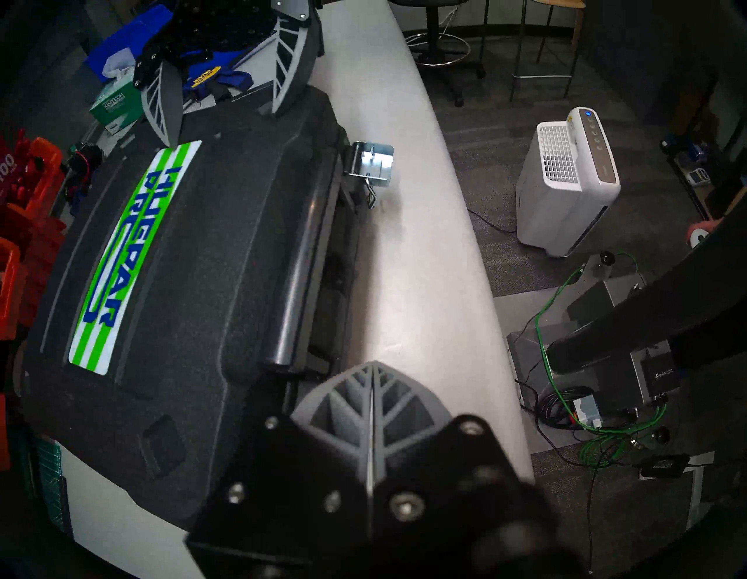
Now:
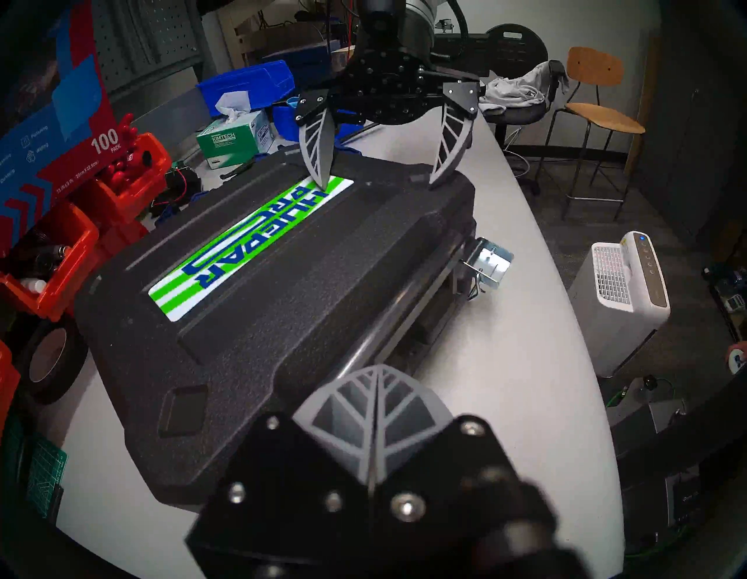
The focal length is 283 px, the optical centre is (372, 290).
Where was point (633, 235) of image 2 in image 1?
[578, 111]
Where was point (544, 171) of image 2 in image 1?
[487, 51]
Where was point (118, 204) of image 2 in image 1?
[27, 215]
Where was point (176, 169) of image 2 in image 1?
[76, 152]
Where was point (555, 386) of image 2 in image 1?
[442, 288]
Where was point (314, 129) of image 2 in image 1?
[154, 88]
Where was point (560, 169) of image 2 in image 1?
[505, 47]
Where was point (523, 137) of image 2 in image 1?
[460, 17]
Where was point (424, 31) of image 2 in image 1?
out of view
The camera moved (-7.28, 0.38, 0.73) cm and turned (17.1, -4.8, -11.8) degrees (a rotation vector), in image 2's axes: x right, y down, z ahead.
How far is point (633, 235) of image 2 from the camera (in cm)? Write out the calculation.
In image 1: (578, 111)
Lens distortion: too large to triangulate
Depth by eye ≈ 90.7 cm
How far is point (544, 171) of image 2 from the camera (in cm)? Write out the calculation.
In image 1: (487, 51)
Lens distortion: too large to triangulate
Depth by eye ≈ 203.9 cm
